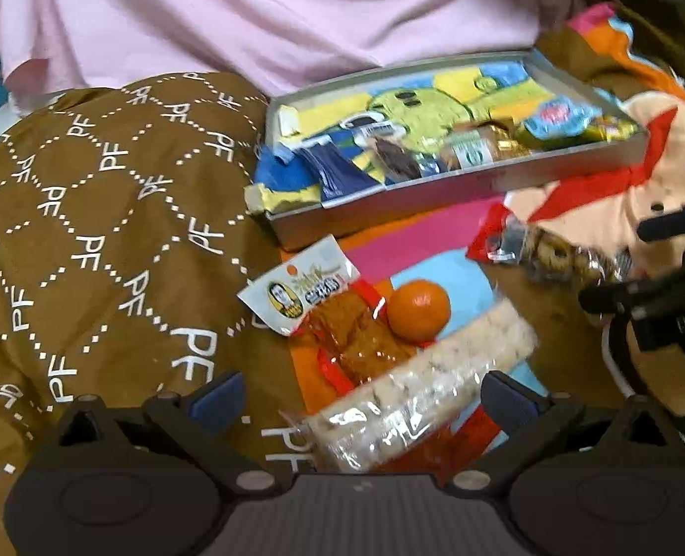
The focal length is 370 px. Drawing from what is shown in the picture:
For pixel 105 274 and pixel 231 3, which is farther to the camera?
pixel 231 3

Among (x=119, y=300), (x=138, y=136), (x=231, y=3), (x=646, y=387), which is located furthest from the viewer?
(x=231, y=3)

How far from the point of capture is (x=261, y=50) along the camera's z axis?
41.8 centimetres

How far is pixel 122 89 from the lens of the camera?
1.075 feet

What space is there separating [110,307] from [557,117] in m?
0.388

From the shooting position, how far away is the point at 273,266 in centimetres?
26.2

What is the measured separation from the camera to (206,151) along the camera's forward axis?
0.912 ft

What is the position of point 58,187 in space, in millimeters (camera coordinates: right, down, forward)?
(-246, -79, 241)

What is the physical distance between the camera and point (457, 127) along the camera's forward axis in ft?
1.057

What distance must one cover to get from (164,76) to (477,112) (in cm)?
35.8

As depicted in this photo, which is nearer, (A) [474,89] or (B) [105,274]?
(B) [105,274]

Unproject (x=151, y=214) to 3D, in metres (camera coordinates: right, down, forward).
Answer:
(-0.139, -0.046, 0.240)

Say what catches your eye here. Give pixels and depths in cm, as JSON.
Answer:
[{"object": "brown patterned pillow", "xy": [88, 218], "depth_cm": 24.1}, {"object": "pale rice-cracker bar", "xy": [426, 382], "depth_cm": 16.2}]

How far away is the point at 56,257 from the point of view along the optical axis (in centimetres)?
21.4

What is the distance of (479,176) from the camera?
0.820 feet

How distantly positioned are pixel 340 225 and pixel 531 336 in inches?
6.03

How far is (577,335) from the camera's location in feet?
0.642

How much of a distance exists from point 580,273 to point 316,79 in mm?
409
